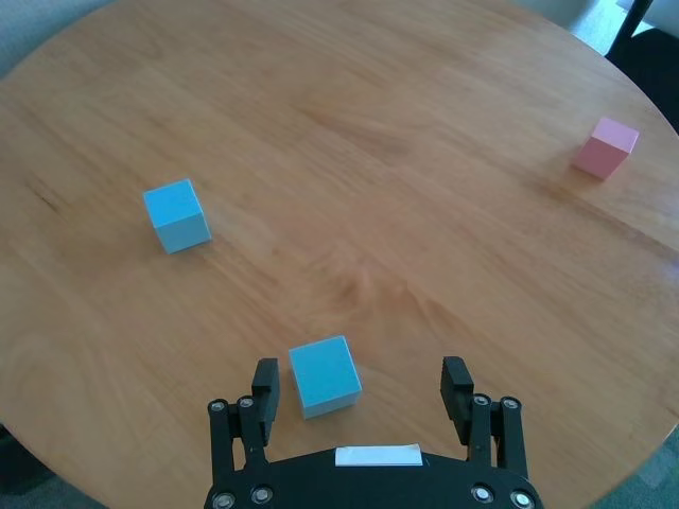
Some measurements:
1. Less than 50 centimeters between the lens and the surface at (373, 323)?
Yes.
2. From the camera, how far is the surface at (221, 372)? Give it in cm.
Relative to the camera, the surface at (221, 372) sits at a depth of 23.5 centimeters.
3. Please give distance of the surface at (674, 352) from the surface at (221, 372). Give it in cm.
Measured in 3D, the distance from the surface at (674, 352) to the surface at (221, 372) is 27.7 centimeters.
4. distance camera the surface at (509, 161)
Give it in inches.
The z-distance from the camera to the surface at (509, 161) is 13.3 inches.
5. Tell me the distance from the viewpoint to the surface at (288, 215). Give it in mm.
The distance from the camera to the surface at (288, 215) is 296 millimeters.
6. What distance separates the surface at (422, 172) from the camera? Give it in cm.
The z-distance from the camera to the surface at (422, 172) is 32.6 centimeters.
